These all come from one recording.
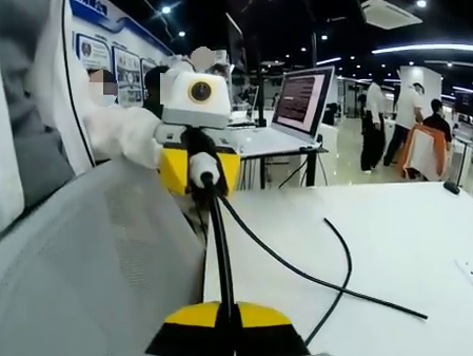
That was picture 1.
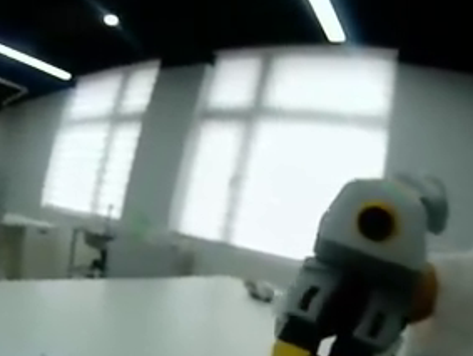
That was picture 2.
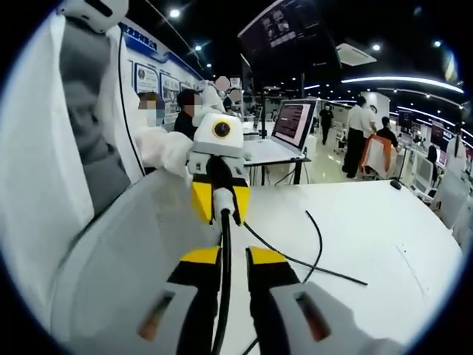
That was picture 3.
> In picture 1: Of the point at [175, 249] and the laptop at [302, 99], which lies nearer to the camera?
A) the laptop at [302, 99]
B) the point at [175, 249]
B) the point at [175, 249]
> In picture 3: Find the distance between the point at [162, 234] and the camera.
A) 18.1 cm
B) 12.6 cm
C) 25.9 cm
C) 25.9 cm
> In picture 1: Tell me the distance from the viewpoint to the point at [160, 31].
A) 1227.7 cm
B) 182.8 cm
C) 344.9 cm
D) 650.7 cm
C) 344.9 cm
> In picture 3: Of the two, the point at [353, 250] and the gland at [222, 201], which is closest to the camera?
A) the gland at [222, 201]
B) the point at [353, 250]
A) the gland at [222, 201]
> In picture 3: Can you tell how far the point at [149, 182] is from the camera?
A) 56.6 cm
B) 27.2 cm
B) 27.2 cm
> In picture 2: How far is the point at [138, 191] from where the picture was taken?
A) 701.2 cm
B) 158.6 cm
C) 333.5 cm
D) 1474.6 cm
C) 333.5 cm
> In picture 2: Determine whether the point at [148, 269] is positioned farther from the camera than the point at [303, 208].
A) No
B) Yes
A) No
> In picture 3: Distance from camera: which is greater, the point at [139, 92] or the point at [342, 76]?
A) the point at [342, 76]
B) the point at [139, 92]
A) the point at [342, 76]
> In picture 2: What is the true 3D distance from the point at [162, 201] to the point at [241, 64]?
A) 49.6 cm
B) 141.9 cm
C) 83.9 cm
B) 141.9 cm
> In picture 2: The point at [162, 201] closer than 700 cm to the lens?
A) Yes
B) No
A) Yes
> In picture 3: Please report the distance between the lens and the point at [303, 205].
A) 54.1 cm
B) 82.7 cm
A) 54.1 cm
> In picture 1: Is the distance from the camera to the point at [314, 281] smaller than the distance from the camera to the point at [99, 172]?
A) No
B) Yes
A) No
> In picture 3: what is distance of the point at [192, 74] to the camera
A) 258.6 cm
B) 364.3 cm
B) 364.3 cm
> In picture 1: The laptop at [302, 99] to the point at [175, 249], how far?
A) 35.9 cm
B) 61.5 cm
B) 61.5 cm
